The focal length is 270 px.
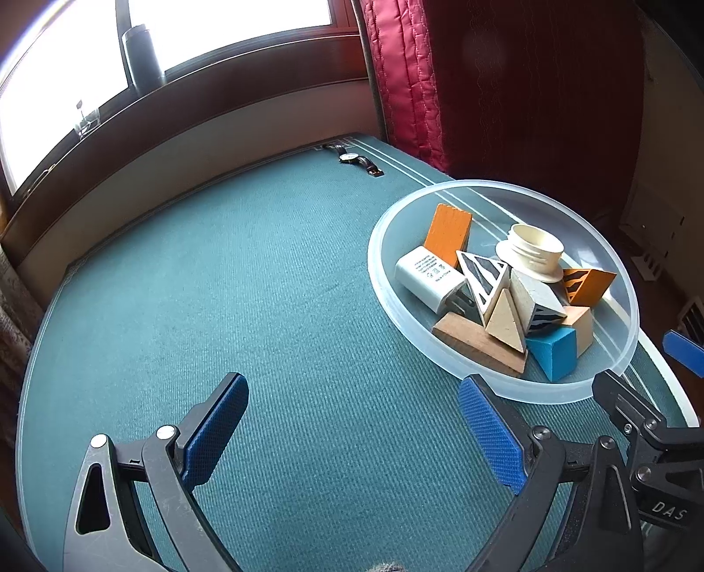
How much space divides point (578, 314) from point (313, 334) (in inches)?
7.57

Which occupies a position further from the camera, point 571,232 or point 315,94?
point 315,94

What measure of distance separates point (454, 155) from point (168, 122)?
51.3 cm

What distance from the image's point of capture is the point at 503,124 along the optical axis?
312mm

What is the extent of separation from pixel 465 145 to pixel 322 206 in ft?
0.77

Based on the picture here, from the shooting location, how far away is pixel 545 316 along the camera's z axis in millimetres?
141

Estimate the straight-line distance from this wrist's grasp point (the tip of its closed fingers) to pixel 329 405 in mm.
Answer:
39

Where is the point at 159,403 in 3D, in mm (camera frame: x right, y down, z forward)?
(-149, 82, 160)

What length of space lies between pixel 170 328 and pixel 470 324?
9.71 inches

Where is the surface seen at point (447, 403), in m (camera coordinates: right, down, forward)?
(0.056, 0.061, 0.143)

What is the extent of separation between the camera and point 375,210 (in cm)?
28.3

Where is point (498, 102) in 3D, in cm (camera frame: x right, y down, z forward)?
(22.2, -29.5, 28.5)

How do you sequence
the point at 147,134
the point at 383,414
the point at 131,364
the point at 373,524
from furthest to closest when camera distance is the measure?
the point at 147,134 > the point at 131,364 > the point at 383,414 > the point at 373,524

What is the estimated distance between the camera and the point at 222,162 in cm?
45.0

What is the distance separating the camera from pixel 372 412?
0.482 feet

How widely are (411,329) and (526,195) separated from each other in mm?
210

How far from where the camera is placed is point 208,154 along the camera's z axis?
42.6 centimetres

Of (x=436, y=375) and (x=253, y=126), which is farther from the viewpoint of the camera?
(x=253, y=126)

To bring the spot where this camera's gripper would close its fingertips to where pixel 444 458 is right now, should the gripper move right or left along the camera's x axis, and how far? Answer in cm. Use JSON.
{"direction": "right", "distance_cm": 5.0}

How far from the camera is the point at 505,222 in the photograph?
0.812ft

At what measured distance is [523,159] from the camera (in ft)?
1.20

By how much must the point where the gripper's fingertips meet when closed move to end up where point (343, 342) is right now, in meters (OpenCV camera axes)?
(-0.005, -0.005, 0.050)

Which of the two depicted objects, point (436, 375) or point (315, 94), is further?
point (315, 94)

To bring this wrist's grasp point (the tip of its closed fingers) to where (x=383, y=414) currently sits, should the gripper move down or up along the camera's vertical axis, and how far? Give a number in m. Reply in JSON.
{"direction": "down", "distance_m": 0.032}

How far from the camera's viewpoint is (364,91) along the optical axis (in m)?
0.46

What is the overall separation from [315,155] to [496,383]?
0.46m

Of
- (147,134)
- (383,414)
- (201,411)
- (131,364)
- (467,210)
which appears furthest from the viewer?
(147,134)
